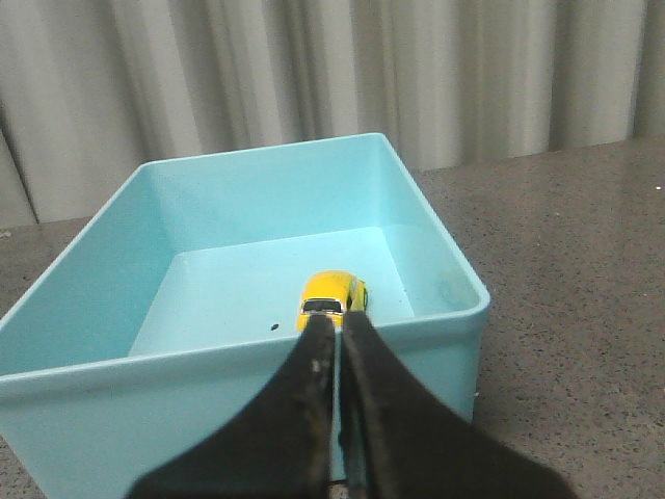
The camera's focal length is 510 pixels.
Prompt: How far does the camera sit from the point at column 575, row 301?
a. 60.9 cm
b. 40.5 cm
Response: b

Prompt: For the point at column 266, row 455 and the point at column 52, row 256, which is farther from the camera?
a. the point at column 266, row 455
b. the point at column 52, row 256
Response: b

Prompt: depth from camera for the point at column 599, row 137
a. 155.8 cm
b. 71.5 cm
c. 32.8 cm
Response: b

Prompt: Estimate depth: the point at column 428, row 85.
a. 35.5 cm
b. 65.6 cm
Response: b

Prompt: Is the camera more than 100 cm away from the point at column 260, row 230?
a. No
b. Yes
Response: a

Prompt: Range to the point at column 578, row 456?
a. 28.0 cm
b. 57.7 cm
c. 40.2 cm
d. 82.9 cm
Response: a

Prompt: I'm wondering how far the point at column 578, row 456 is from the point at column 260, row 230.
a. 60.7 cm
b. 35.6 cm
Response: b

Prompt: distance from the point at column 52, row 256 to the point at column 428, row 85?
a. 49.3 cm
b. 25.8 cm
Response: a

